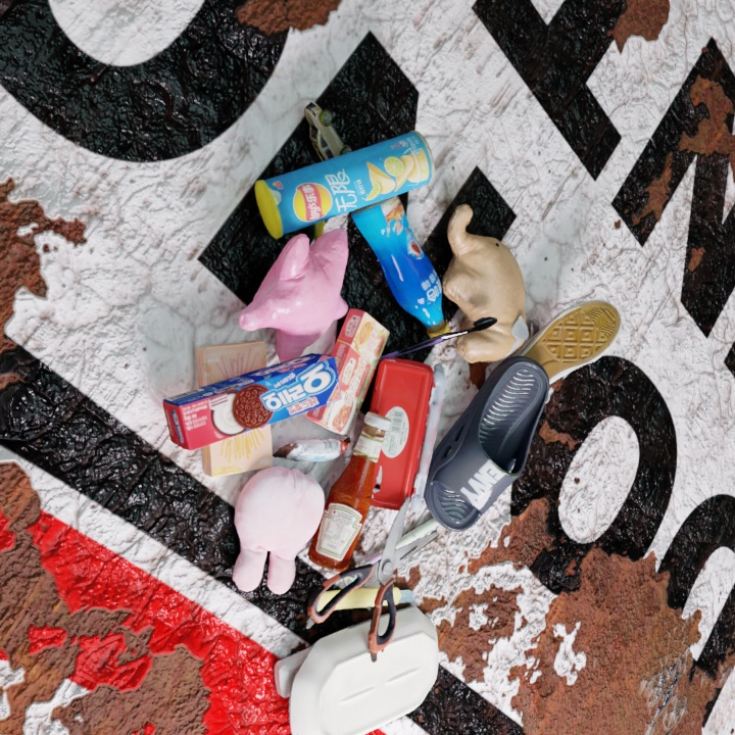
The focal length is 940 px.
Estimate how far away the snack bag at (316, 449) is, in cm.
118.9
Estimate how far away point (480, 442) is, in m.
1.255
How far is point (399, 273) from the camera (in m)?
1.203
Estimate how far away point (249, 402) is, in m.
1.062
